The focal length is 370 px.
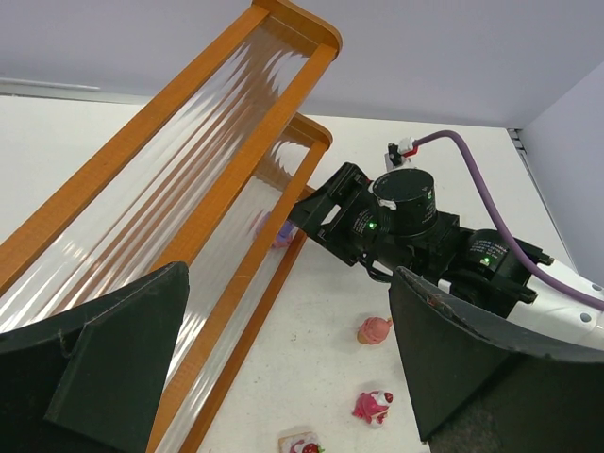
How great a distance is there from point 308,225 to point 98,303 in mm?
354

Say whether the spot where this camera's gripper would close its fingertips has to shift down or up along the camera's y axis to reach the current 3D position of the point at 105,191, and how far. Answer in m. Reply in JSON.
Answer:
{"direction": "up", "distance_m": 0.047}

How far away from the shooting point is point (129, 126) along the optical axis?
0.963ft

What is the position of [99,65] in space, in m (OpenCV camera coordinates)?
(-0.333, -0.275, 0.610)

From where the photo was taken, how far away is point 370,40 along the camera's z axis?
64.8cm

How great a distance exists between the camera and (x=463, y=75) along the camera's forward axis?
75.8cm

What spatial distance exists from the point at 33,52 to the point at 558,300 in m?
0.762

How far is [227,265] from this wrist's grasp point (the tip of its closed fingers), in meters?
0.268

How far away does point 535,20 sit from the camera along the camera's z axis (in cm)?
65.9

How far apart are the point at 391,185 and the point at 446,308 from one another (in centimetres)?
25.6

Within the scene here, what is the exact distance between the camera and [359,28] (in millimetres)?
623

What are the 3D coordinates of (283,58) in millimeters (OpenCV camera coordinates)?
(-19, -197, 424)

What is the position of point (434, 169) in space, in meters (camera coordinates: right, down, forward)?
(0.289, -0.132, 0.795)

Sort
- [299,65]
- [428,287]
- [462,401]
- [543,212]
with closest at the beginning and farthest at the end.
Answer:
[462,401]
[428,287]
[299,65]
[543,212]

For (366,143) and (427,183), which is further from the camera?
(366,143)

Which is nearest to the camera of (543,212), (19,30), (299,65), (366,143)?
(299,65)

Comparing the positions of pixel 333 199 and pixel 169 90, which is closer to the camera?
pixel 169 90

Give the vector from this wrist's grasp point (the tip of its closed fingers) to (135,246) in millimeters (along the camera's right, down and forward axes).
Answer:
(-115, -5, 120)

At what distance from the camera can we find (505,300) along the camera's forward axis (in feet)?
1.009

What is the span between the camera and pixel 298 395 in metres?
0.515

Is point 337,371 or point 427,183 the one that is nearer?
point 427,183

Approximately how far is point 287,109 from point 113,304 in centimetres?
28.9

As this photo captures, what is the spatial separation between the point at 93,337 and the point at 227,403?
454 millimetres

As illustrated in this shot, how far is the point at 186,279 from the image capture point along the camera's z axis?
150 millimetres

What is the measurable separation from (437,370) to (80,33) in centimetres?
67.7

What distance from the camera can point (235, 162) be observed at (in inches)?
12.15

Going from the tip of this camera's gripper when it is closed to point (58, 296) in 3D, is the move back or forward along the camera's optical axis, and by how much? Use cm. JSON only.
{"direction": "forward", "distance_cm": 9.0}
